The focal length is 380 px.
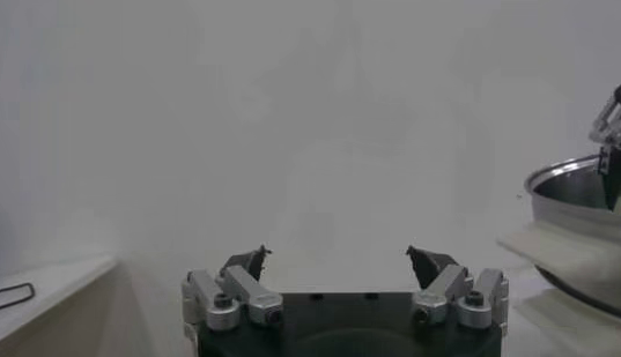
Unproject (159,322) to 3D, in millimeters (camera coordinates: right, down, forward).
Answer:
(-285, 272, 727)

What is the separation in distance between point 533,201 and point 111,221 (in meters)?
0.665

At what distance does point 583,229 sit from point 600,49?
0.507 meters

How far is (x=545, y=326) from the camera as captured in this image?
0.957 ft

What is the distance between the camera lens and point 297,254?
2.270 feet

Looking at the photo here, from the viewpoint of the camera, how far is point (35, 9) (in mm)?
629

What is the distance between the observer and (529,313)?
312 millimetres

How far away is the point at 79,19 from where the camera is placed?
0.631 meters

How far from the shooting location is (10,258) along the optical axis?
0.708 metres

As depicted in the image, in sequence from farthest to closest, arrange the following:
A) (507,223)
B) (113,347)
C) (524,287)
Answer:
1. (113,347)
2. (507,223)
3. (524,287)

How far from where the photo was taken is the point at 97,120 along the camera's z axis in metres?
0.660

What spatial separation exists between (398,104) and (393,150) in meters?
0.079

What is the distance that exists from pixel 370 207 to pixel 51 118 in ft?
1.894

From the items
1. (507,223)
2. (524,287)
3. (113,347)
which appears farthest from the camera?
(113,347)

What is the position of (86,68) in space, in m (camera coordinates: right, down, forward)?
(-0.381, -0.187, 0.645)

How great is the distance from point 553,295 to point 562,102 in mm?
445

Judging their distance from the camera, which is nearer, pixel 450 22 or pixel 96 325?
pixel 450 22

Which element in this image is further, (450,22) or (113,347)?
(113,347)

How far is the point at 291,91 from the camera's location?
64.1 centimetres

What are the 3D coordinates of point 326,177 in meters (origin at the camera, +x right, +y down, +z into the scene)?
(0.029, -0.002, 0.664)

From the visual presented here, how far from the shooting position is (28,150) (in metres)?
0.671

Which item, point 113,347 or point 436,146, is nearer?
point 436,146

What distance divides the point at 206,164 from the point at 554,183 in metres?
0.519
